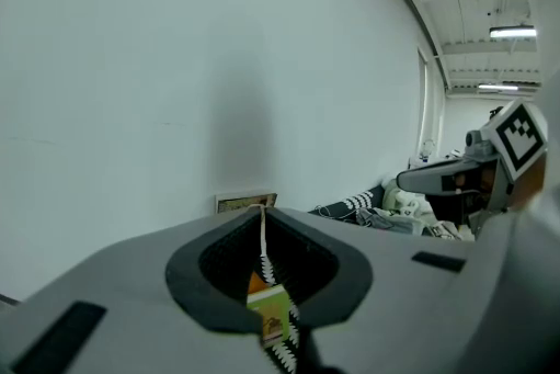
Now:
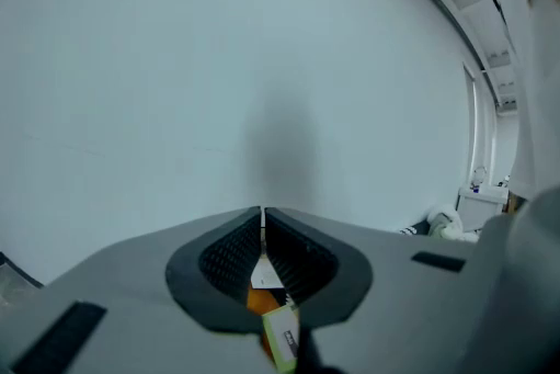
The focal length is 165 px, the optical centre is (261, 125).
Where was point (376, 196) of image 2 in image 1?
[335, 163]
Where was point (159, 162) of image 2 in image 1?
[114, 141]
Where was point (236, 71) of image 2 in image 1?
[195, 36]
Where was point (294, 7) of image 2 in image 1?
out of view
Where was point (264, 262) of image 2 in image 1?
hidden
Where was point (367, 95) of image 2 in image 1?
[328, 68]
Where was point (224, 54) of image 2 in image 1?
[182, 17]
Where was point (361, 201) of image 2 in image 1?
[321, 168]
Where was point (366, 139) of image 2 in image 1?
[326, 110]
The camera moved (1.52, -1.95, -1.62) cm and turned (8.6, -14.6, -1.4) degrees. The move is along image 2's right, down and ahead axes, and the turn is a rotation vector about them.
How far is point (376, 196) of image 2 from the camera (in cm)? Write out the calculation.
Match in image 1: (335, 163)
Lens distortion: too large to triangulate
Depth by eye: about 63.1 cm
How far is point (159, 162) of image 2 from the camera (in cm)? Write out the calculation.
Match in image 1: (114, 141)
Lens distortion: too large to triangulate
Depth by eye: about 44.3 cm
